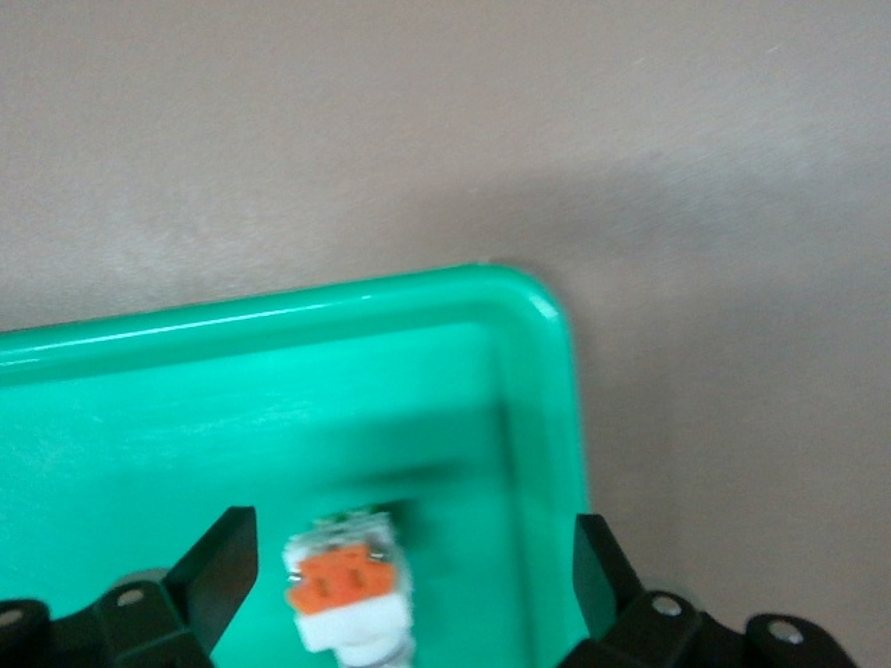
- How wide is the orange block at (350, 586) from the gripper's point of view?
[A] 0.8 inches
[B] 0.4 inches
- [A] 0.8 inches
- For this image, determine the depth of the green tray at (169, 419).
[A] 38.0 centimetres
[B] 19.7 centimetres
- [B] 19.7 centimetres
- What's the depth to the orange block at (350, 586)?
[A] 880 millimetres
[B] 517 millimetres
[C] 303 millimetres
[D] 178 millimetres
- [D] 178 millimetres
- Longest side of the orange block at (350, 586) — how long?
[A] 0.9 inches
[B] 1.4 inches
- [B] 1.4 inches
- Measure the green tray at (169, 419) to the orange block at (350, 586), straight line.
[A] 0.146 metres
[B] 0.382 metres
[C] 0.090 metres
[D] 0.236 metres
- [C] 0.090 metres
